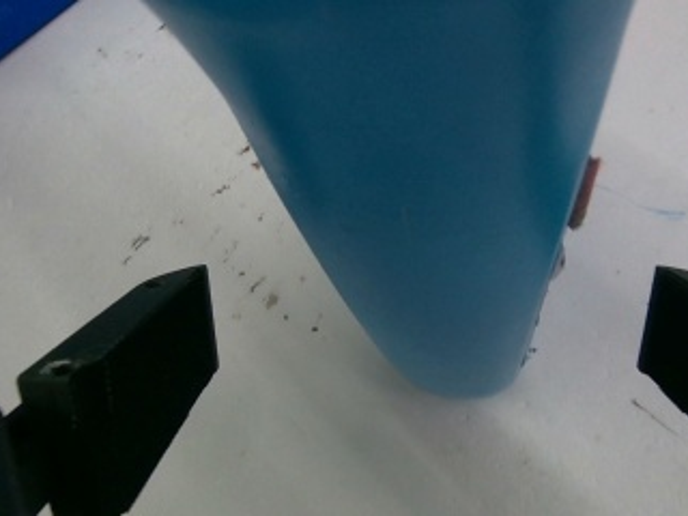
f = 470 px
**Which one is more distant from the lens: point (13, 370) or point (59, 489)? Answer in a sentence.**
In this photo, of point (13, 370) and point (59, 489), the more distant one is point (13, 370).

**What distance is point (671, 50) from the camera at? Answer in a sentence.**
The distance between the lens and point (671, 50) is 7.5 inches.

**Estimate the camera's range to point (635, 52). Answer in a sentence.**
In this image, the depth of point (635, 52) is roughly 7.6 inches.

**Give me the range from the camera to point (127, 241). Answer in a sentence.**
In camera coordinates, point (127, 241) has a depth of 8.8 inches.

**Out of point (61, 147) and point (407, 403), which one is the farther away? Answer in a sentence.**
Looking at point (61, 147) and point (407, 403), the one further back is point (61, 147).

